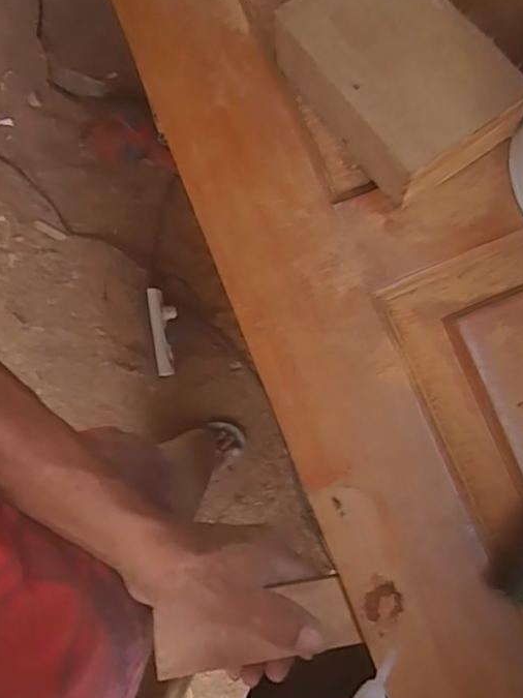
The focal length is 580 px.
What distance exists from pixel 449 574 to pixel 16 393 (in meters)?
0.304

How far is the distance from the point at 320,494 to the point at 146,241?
3.374 ft

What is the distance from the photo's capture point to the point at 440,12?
15.51 inches

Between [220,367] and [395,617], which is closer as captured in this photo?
[395,617]

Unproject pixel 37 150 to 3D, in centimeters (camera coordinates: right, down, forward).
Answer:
(-53.2, -47.3, 137.9)

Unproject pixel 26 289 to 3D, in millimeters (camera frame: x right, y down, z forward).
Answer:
(-530, -136, 1318)

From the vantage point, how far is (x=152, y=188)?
4.226ft

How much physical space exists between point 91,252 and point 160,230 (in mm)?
170

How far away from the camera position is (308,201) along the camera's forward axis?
0.434m

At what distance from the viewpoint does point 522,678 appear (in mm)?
379

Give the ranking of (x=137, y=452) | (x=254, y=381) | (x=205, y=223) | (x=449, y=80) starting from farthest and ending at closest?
(x=254, y=381) > (x=137, y=452) > (x=205, y=223) > (x=449, y=80)

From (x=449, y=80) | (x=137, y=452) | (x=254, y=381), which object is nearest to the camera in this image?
(x=449, y=80)

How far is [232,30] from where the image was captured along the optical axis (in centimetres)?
46.5

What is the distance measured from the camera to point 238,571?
1.245ft

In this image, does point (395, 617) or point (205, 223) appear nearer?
point (395, 617)

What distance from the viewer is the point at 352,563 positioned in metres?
0.396

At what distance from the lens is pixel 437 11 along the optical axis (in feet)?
1.290

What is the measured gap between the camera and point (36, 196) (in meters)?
1.369

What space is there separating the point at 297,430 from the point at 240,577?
0.102 metres

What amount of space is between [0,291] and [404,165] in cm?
117.2

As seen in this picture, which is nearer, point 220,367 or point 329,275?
point 329,275

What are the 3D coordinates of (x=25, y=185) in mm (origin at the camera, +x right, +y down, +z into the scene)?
(-556, -385, 1368)

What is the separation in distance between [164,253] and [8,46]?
66.2 centimetres
